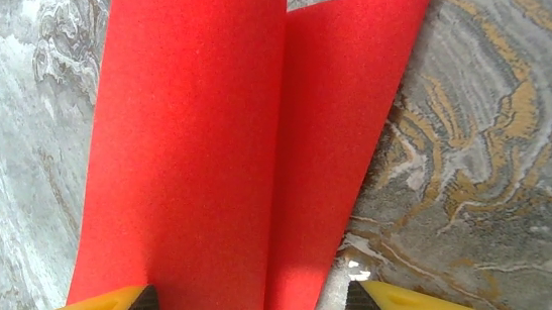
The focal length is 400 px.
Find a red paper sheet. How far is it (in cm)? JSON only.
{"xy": [185, 208], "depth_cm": 8.7}
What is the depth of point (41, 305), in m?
0.30
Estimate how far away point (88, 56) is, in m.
0.19
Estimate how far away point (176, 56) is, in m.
0.08
